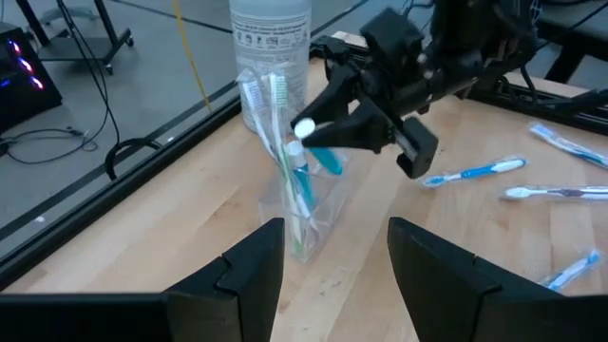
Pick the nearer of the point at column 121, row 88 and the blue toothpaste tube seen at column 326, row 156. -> the blue toothpaste tube seen at column 326, row 156
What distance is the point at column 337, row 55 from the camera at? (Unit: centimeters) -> roughly 33.0 centimeters
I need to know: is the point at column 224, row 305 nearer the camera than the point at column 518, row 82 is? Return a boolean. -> true
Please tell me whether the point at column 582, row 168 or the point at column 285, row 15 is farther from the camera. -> the point at column 582, row 168
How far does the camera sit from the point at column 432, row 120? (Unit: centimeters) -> roughly 54.2 centimeters
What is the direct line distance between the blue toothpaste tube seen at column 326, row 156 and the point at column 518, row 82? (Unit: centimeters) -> roughly 50.7 centimeters
